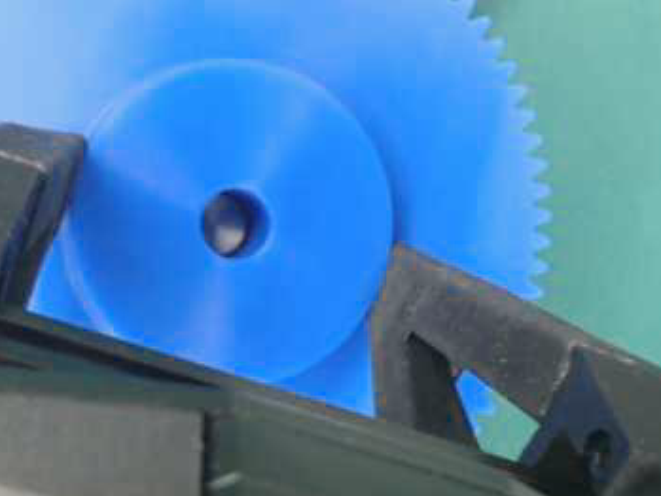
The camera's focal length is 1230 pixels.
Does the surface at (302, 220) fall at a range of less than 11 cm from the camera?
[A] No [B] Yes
[A] No
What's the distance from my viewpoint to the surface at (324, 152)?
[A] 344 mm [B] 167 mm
[B] 167 mm
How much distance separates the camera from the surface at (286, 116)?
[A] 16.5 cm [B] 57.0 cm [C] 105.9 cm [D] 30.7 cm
[A] 16.5 cm
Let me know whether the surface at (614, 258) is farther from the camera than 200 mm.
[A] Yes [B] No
[A] Yes
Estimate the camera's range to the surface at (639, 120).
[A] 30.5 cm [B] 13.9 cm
[A] 30.5 cm
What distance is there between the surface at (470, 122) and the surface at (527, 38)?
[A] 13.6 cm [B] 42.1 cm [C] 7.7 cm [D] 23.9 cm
[A] 13.6 cm
